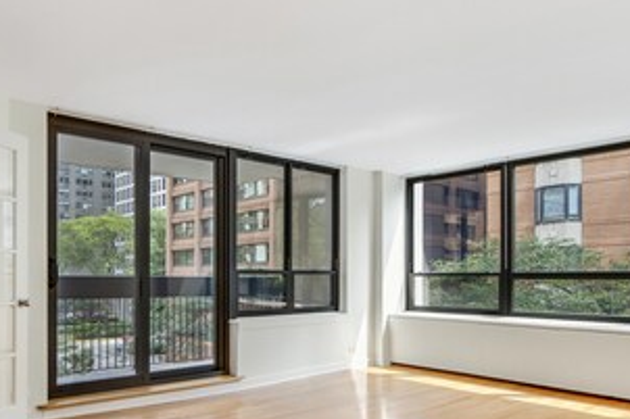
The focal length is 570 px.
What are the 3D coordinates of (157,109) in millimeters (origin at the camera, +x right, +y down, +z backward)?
(-1247, -754, -4489)

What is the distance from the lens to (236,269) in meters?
5.67

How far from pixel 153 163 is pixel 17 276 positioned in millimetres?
1768

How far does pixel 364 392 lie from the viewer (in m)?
5.35

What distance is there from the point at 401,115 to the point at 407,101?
1.26 ft

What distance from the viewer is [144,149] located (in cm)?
504

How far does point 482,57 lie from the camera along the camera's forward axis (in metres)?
3.57

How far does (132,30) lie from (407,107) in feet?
7.25

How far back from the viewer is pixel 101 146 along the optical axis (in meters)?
4.83

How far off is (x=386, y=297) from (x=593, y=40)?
4.29 meters

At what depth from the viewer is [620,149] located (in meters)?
5.72

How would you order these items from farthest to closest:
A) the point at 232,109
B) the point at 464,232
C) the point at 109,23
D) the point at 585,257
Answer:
the point at 464,232 > the point at 585,257 > the point at 232,109 > the point at 109,23

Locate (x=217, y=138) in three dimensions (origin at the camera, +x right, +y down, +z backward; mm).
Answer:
(-941, -639, -5448)

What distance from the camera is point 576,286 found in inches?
231

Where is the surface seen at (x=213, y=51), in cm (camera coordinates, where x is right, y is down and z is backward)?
(-60, -89, -341)

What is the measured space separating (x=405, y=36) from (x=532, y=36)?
68 cm

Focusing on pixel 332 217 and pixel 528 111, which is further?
pixel 332 217

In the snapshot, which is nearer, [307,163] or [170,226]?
[170,226]

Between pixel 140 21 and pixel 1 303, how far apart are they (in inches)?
80.9

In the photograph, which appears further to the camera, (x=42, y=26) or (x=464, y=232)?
(x=464, y=232)

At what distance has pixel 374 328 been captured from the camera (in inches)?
278

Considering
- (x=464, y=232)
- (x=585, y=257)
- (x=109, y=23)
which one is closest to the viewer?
(x=109, y=23)

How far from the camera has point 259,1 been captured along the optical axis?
111 inches
